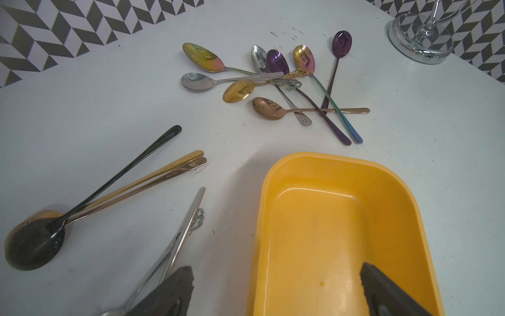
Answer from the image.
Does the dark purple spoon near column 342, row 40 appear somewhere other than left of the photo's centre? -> yes
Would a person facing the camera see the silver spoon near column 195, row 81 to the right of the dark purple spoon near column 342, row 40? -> yes
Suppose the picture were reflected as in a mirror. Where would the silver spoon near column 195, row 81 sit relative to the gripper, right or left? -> right
